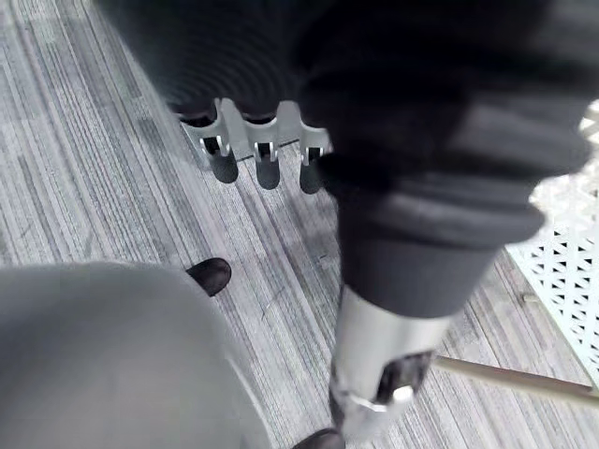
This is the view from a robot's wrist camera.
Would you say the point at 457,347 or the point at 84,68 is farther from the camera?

the point at 457,347

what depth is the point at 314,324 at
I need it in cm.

58.8 centimeters

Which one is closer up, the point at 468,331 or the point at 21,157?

the point at 21,157

